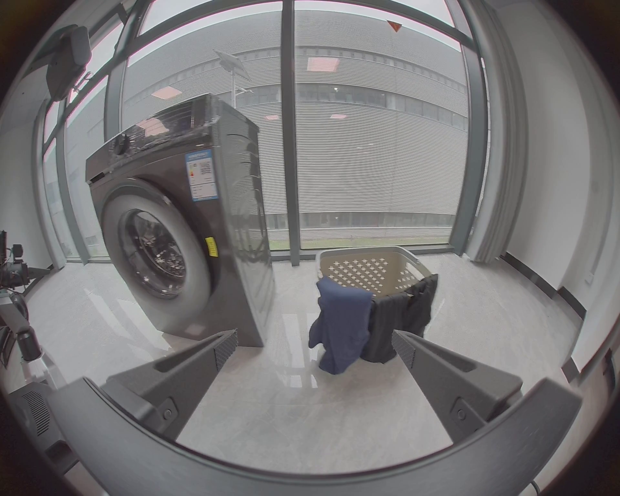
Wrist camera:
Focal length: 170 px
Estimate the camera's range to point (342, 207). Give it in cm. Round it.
116
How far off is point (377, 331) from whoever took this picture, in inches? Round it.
17
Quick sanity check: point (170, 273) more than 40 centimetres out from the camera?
Yes
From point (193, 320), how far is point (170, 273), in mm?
195
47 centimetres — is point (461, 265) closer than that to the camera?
No
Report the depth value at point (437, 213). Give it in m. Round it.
1.21
